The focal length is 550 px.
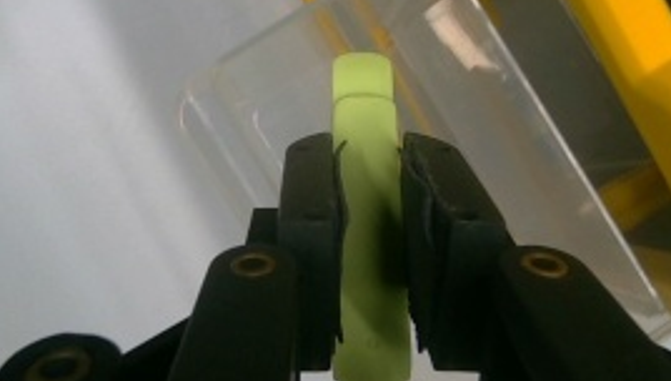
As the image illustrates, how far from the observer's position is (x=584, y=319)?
0.063 metres

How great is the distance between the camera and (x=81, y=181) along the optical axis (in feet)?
1.338

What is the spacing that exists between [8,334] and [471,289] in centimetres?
42.9

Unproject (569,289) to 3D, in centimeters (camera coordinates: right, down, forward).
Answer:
(2.9, 1.2, 6.9)

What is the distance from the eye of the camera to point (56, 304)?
1.340ft

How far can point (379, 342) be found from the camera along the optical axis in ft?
0.318

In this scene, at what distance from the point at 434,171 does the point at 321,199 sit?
0.069ft

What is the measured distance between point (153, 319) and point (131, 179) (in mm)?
109

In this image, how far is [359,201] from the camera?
103 millimetres

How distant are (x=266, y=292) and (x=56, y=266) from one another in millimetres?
397

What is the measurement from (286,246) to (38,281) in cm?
39.7

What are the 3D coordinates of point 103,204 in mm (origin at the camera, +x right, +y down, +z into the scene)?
(-176, 10, 410)

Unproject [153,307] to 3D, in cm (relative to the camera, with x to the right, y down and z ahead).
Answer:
(-13.9, 8.9, 41.7)

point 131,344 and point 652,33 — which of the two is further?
point 131,344

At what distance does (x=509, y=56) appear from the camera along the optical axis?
143mm

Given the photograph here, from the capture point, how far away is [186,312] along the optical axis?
1.380ft

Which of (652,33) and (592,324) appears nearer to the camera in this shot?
(592,324)

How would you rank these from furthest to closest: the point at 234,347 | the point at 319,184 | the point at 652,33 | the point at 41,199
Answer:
1. the point at 41,199
2. the point at 652,33
3. the point at 319,184
4. the point at 234,347

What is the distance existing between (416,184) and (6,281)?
412mm

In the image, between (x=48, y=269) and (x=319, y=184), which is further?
(x=48, y=269)

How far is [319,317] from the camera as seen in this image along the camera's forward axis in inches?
3.22

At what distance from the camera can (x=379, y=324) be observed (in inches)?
3.83

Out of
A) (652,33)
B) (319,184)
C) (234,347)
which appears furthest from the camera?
(652,33)
